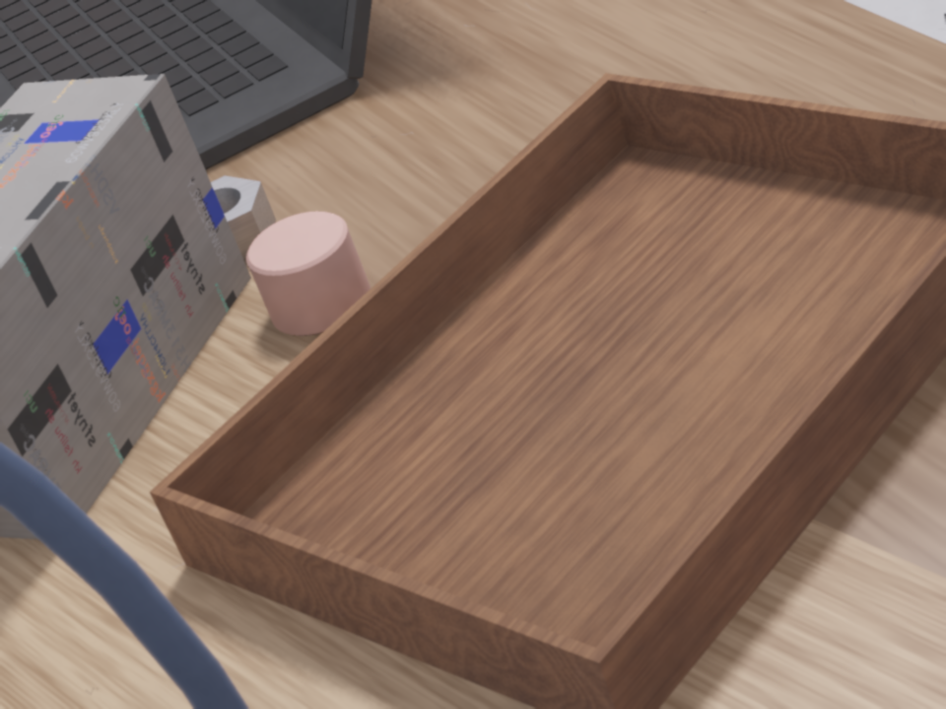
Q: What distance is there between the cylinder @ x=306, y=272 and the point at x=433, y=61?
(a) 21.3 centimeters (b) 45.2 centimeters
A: (a) 21.3 centimeters
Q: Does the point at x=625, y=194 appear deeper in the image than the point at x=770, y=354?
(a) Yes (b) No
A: (a) Yes
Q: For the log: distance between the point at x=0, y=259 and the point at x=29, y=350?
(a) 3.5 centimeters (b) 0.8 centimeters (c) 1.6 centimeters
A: (a) 3.5 centimeters
